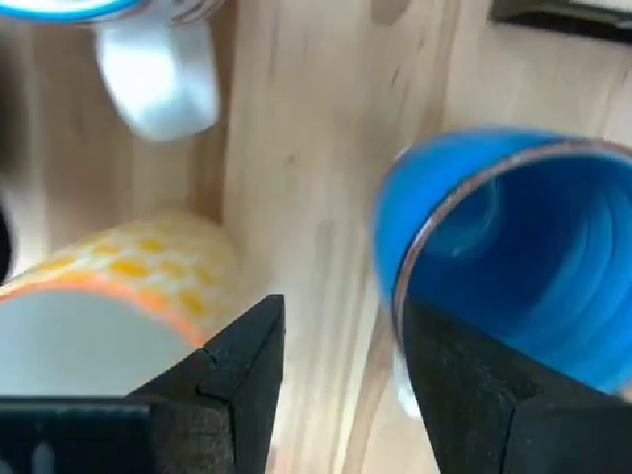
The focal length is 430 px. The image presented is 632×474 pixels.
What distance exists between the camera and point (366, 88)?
0.196 m

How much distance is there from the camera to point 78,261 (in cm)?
11.9

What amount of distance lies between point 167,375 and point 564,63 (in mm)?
214

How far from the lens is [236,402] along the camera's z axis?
0.190 feet

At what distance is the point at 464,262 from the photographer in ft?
0.687

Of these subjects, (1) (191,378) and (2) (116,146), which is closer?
(1) (191,378)

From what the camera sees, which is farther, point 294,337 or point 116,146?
point 294,337

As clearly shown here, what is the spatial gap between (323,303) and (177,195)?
3.73 inches

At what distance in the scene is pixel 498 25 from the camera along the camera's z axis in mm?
189

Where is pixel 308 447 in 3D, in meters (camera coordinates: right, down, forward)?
(-0.005, 0.133, 0.268)

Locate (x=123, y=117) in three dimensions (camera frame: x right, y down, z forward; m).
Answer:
(-0.089, -0.055, 0.196)

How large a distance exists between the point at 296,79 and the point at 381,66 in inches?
1.51

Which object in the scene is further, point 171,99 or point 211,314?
point 211,314

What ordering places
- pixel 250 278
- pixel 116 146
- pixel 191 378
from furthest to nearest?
pixel 250 278
pixel 116 146
pixel 191 378

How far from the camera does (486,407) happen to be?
0.221ft

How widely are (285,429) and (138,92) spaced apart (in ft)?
0.730

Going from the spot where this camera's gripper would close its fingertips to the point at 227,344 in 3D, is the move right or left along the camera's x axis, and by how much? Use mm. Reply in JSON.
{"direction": "left", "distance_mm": 25}

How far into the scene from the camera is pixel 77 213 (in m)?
0.210

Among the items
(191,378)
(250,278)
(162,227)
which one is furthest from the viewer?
(250,278)

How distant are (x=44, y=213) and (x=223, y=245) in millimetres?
95

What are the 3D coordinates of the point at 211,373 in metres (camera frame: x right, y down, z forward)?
(-0.016, 0.021, 0.065)

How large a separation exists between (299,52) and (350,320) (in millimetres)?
140

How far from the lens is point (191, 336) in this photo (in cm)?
11.7

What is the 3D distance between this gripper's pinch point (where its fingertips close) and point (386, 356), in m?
0.149

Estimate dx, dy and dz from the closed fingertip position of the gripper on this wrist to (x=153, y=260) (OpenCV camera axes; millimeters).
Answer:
(-59, -13, 22)

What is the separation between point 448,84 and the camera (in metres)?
0.197

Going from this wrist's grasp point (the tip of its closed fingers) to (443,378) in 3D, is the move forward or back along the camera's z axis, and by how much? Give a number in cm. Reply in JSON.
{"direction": "back", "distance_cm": 2.7}
